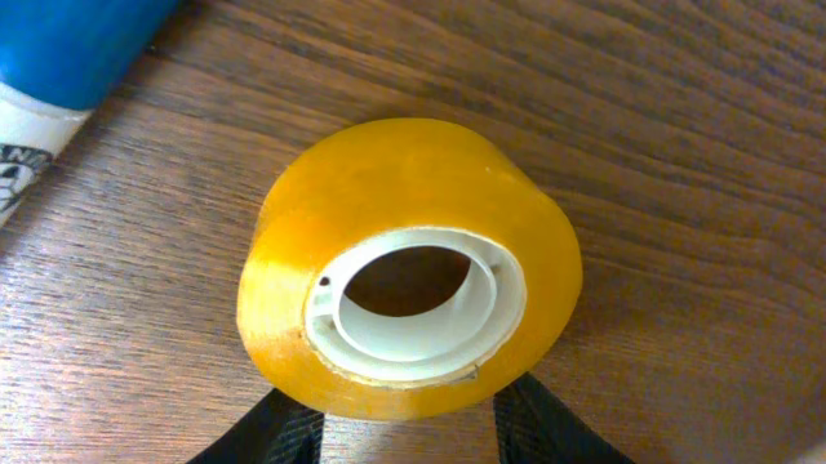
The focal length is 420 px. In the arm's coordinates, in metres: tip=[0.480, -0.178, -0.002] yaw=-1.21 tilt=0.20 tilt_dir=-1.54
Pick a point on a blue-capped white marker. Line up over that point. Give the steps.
Blue-capped white marker: at (72, 40)
Where the gripper would land: (405, 361)
Offset right in the image ≈ -0.039 m
Offset up in the image ≈ 0.071 m
Image right, in the arm's axes = (cos(yaw), sin(yaw)) = (cos(-1.21), sin(-1.21)) = (0.353, -0.936)
Image up, in the arm's axes = (-sin(yaw), cos(yaw)) = (0.936, 0.353)
Move = offset right · image right + offset up · image up = -0.039 · (0.353, -0.936) + 0.071 · (0.936, 0.353) = (0.053, 0.062) m
Target = tip + move = (0.480, -0.178) + (0.053, 0.062) = (0.533, -0.116) m
Length of the move = √(0.053² + 0.062²) = 0.082 m
Lined up already (within 0.02 m)? 0.082 ≥ 0.02, so no
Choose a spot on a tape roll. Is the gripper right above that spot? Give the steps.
Tape roll: at (403, 184)
Where the gripper would land: (405, 361)
Offset right in the image ≈ -0.003 m
Offset up in the image ≈ 0.054 m
Image right, in the arm's axes = (cos(yaw), sin(yaw)) = (cos(-1.21), sin(-1.21)) = (0.353, -0.936)
Image up, in the arm's axes = (-sin(yaw), cos(yaw)) = (0.936, 0.353)
Move = offset right · image right + offset up · image up = -0.003 · (0.353, -0.936) + 0.054 · (0.936, 0.353) = (0.049, 0.022) m
Target = tip + move = (0.480, -0.178) + (0.049, 0.022) = (0.529, -0.156) m
Length of the move = √(0.049² + 0.022²) = 0.054 m
Lined up (within 0.02 m)? 0.054 ≥ 0.02, so no
